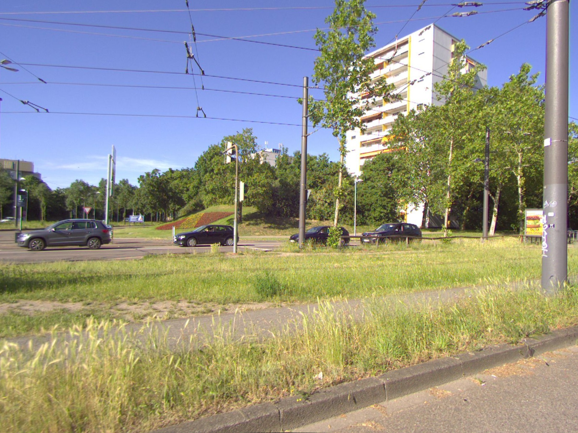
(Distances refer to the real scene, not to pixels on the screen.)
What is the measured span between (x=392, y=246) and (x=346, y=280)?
34.4ft

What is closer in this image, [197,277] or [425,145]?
[197,277]

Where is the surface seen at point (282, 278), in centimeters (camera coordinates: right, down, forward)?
(-14, 121, 725)

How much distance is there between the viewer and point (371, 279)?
7694 mm

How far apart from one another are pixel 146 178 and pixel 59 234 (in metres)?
36.5

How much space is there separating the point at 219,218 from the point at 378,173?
2339 cm

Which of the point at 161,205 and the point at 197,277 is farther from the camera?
the point at 161,205

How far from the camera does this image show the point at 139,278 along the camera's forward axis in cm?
748

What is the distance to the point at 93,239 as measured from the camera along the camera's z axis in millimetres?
19731

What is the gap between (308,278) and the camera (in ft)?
24.9

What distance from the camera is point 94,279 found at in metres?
7.25

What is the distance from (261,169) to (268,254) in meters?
30.4

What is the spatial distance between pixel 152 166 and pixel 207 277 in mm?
51677

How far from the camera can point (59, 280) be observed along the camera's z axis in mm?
7422

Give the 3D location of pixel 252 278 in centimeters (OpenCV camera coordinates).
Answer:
(-78, 126, 760)

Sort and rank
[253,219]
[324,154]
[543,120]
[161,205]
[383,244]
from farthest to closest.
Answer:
[161,205] → [324,154] → [253,219] → [383,244] → [543,120]

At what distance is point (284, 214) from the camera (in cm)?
4705

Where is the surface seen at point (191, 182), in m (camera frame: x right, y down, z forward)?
(-18.11, -6.07, 65.94)

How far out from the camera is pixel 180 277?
769cm

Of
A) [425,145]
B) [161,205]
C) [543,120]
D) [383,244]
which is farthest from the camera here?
[161,205]

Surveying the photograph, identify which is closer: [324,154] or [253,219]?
[253,219]

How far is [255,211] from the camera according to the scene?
156 ft

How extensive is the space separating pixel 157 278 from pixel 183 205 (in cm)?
5900
